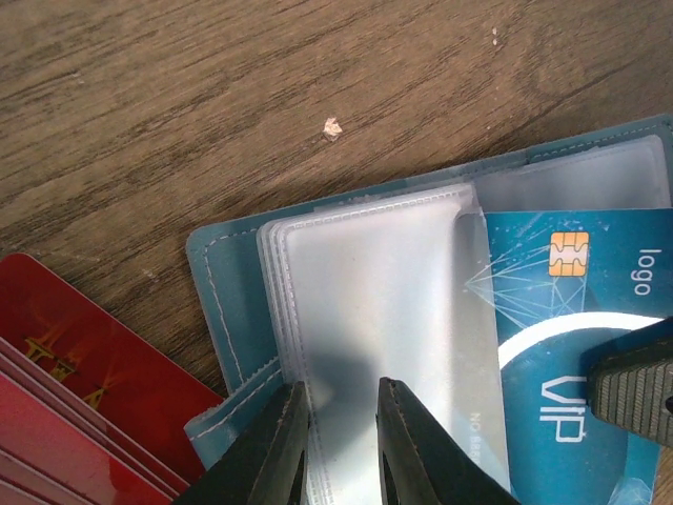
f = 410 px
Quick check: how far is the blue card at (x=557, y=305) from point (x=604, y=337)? Around 1.4 cm, point to point.
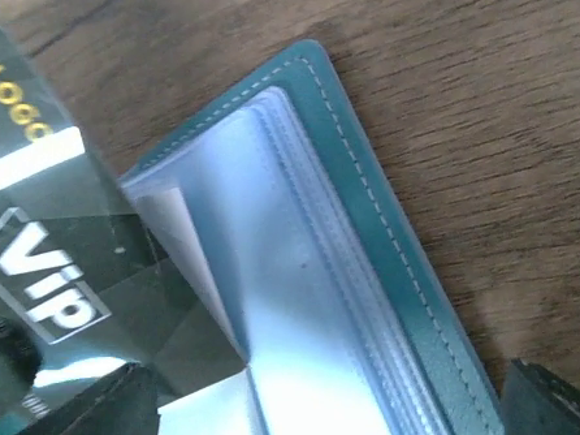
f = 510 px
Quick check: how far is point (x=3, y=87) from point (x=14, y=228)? Around 2.7 cm, point to point.
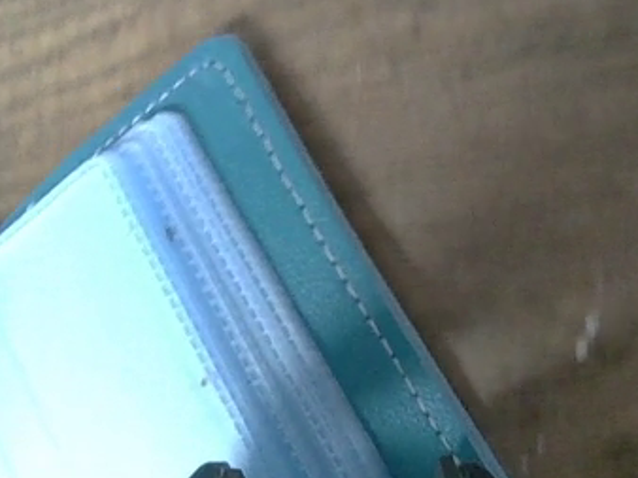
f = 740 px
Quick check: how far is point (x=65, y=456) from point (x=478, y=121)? Around 7.9 cm, point to point.
